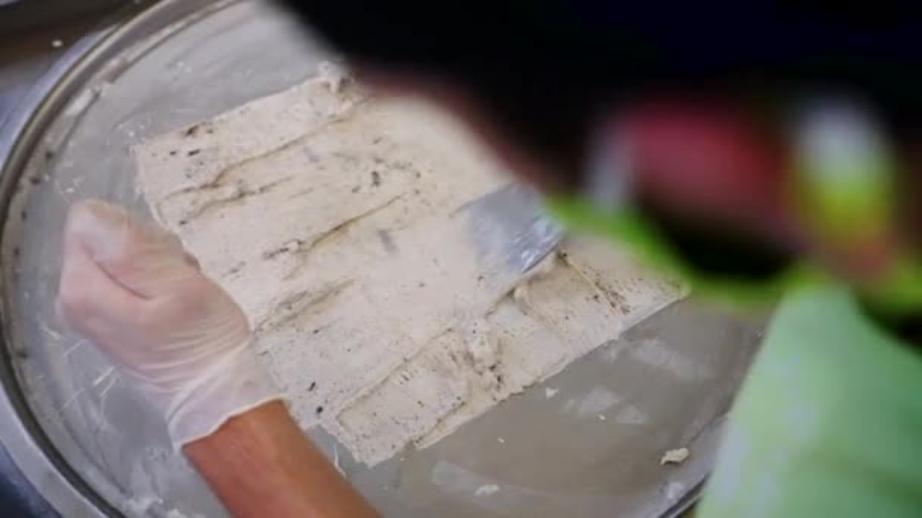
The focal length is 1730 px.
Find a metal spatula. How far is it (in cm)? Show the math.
Pixel: (511, 227)
Opposite edges: (467, 203), (551, 250)
Size in the image = √((551 − 467)² + (250 − 203)²) = 96 px
Actual size ≈ 6.2 cm
Depth = focal length × actual size / size in the image = 1730 × 6.2 / 96 = 111.7 cm
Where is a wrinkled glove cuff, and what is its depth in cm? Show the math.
Pixel: (220, 396)
Opposite edges: (170, 432), (264, 367)
Size in the image = √((264 − 170)² + (432 − 367)²) = 114 px
Actual size ≈ 6.5 cm
Depth = focal length × actual size / size in the image = 1730 × 6.5 / 114 = 98.6 cm
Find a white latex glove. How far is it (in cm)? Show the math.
Pixel: (158, 320)
Opposite edges: (70, 211), (237, 414)
Size in the image = √((237 − 70)² + (414 − 211)²) = 263 px
Actual size ≈ 15.2 cm
Depth = focal length × actual size / size in the image = 1730 × 15.2 / 263 = 100.0 cm
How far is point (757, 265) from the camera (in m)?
0.535
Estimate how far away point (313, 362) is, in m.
1.084
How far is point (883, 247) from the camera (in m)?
0.526
